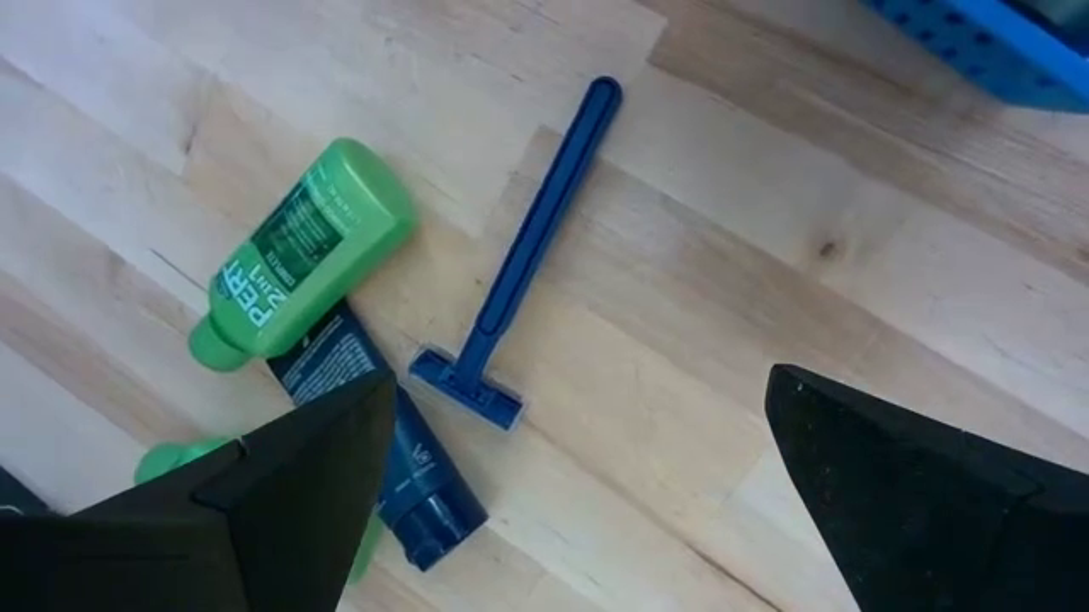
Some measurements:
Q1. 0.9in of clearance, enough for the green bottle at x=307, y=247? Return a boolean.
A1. false

